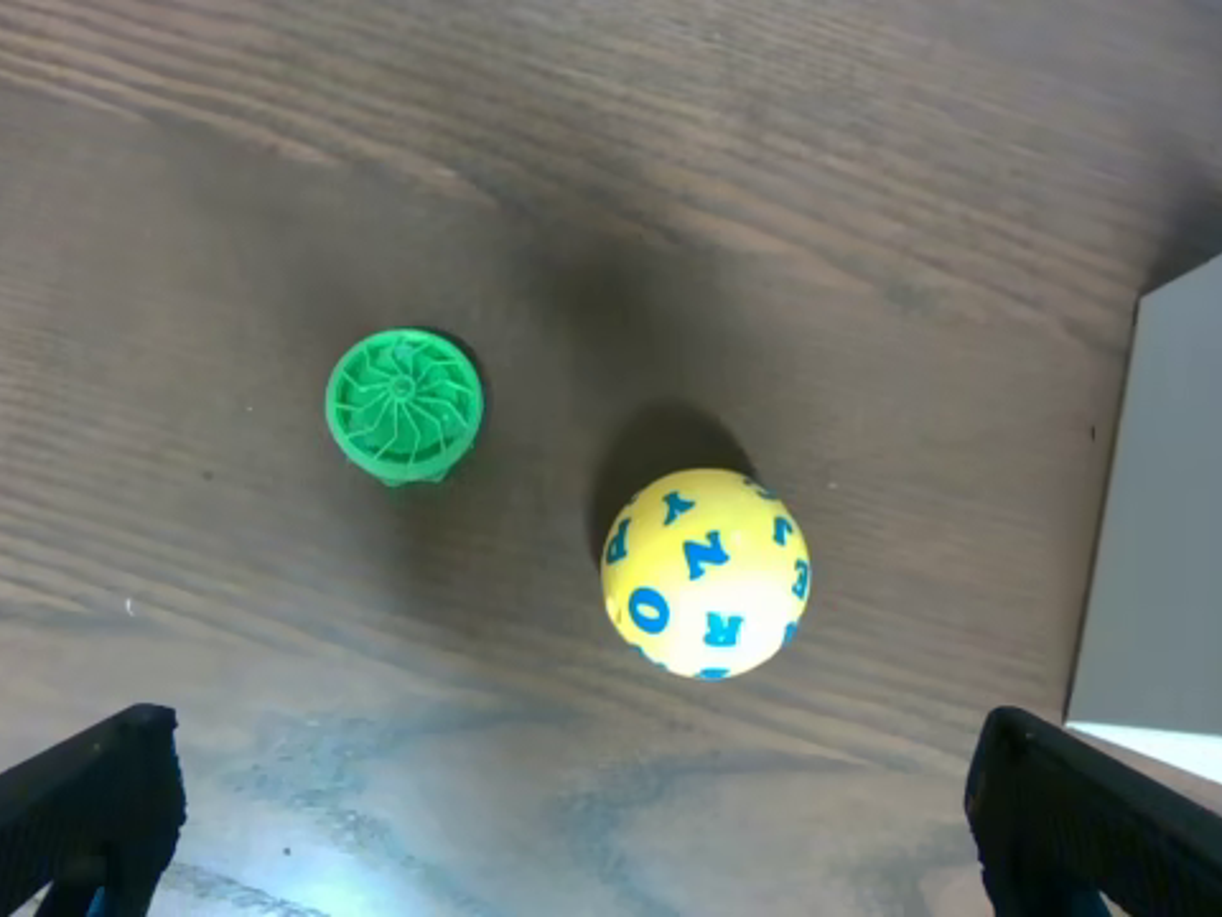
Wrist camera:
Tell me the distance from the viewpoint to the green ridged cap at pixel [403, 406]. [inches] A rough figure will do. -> 11 in
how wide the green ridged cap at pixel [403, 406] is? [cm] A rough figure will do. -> 5 cm
